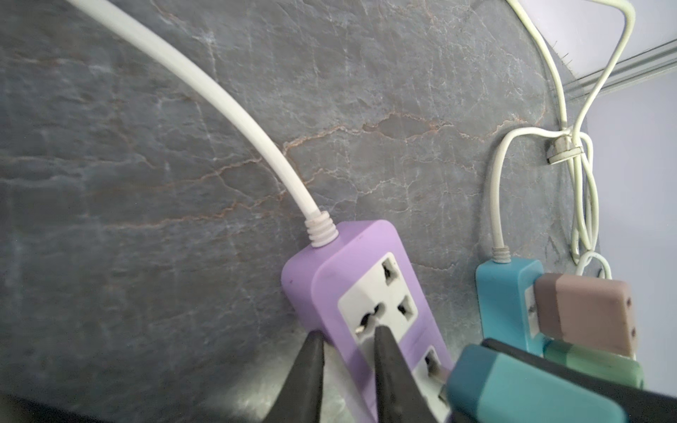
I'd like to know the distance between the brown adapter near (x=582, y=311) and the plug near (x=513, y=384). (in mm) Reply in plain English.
The estimated distance from the plug near (x=513, y=384) to the brown adapter near (x=582, y=311) is 127 mm.
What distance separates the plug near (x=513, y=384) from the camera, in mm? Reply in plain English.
The z-distance from the camera to the plug near (x=513, y=384) is 83 mm.
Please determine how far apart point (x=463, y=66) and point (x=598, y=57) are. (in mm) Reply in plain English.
The Euclidean distance from point (x=463, y=66) to point (x=598, y=57) measures 454 mm.
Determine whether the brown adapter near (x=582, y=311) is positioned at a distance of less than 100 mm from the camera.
No.
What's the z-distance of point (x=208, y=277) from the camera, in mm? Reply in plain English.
The camera sees point (x=208, y=277) at a depth of 94 mm.
